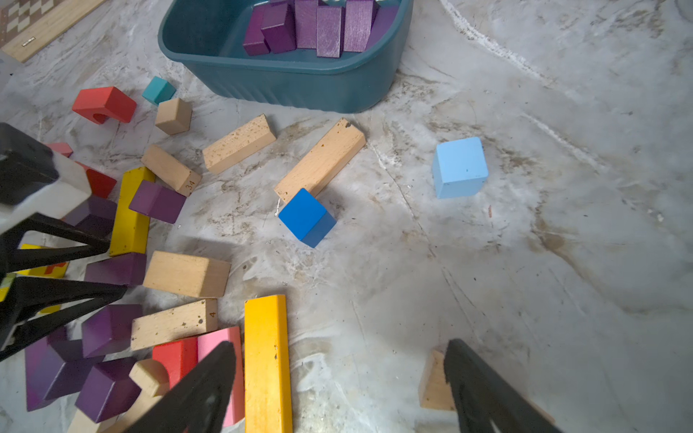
Question: From the camera's view, which side of the gripper is the matte purple wooden brick at [107, 328] on, right or left? Format: JSON
Answer: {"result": "left"}

Question: If the matte purple wooden brick at [107, 328] started tipping sideways toward the plain wooden block at [253, 136], which side of the matte purple wooden brick at [107, 328], right or left as the camera sees it, would need a brace? Format: JSON
Answer: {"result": "right"}

Question: Sweeping your gaze up the frame from its lower edge, which would you notice first, the matte purple wooden brick at [107, 328] or the blue cube at [304, 215]? Format: JSON
Answer: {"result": "the matte purple wooden brick"}

